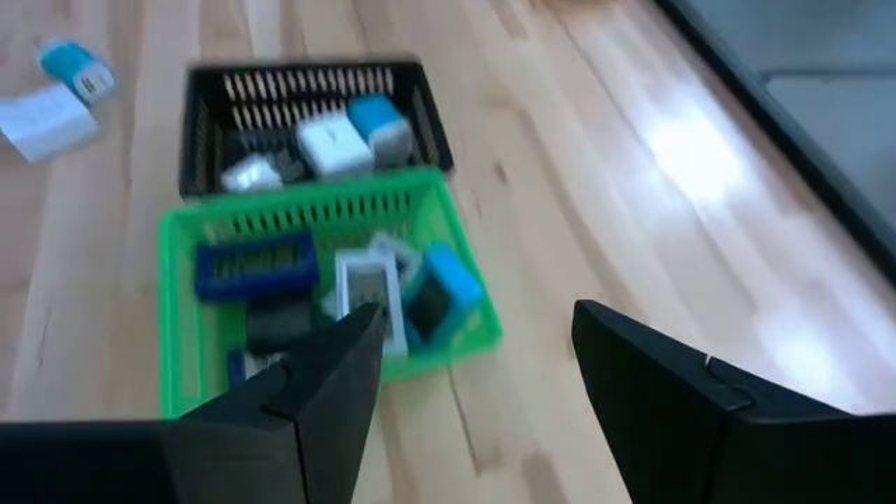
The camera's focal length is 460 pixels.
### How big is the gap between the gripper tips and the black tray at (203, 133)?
25.6 cm away.

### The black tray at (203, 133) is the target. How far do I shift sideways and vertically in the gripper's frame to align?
It's 16.3 cm left and 2.3 cm up.

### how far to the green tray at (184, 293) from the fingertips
It measures 17.9 cm.

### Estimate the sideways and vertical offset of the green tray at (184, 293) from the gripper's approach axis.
It's 13.9 cm left and 4.3 cm down.

